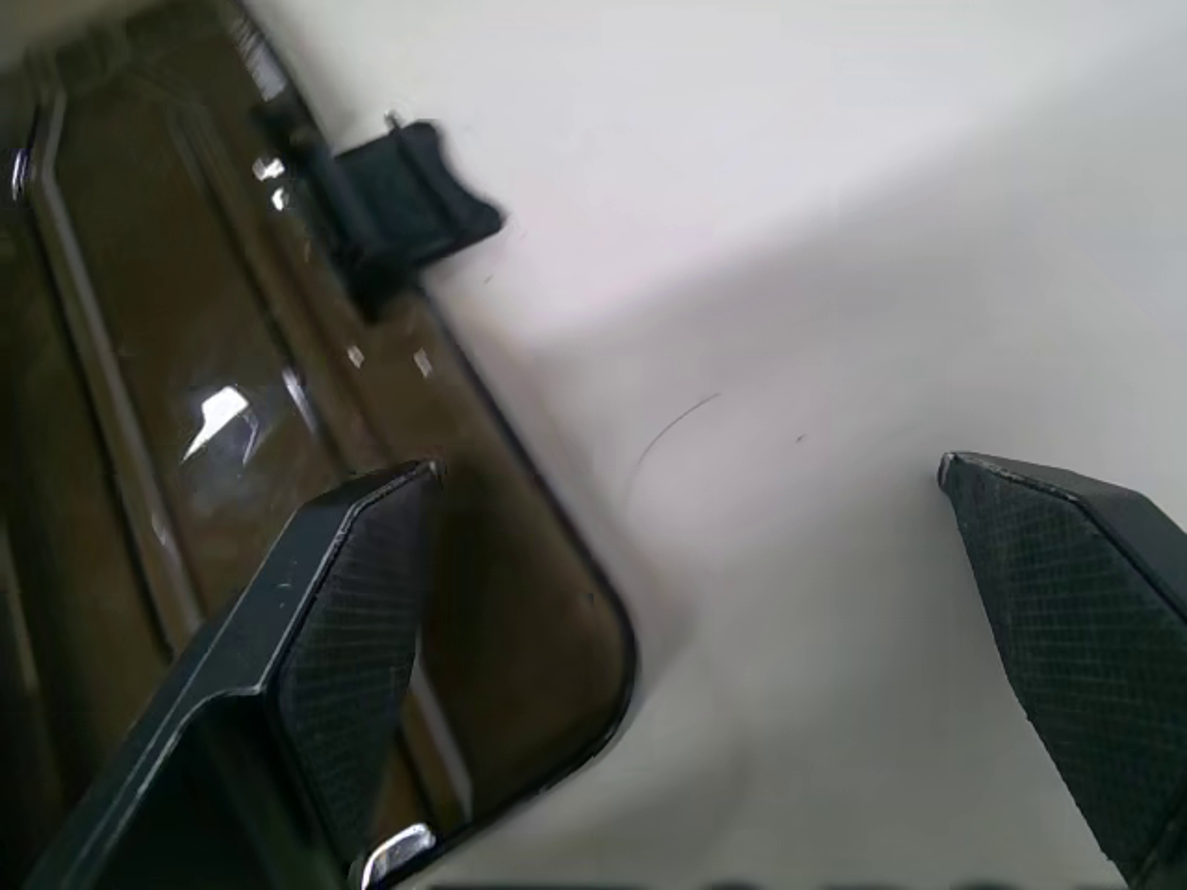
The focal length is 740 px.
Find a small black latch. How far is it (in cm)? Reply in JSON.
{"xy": [384, 208], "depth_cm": 12.3}
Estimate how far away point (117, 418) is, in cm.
11.5
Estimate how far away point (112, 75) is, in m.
0.149
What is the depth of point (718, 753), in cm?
9.0
